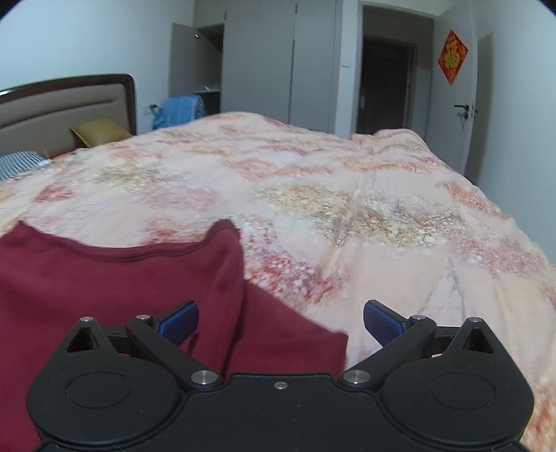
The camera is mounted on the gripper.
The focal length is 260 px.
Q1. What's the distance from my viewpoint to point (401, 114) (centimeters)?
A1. 348.7

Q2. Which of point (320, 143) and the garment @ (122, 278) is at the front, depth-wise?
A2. garment @ (122, 278)

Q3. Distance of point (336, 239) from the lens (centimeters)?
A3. 31.0

